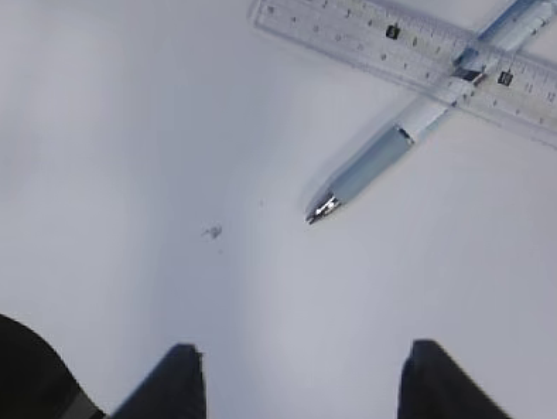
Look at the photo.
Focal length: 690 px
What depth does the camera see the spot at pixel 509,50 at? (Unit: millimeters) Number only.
284

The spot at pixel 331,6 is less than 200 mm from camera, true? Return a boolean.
false

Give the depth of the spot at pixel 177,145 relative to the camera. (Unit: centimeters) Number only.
29.3

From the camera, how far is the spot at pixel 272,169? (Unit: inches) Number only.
11.6

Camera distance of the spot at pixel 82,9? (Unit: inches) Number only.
11.2

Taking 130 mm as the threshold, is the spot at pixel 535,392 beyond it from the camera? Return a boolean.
true

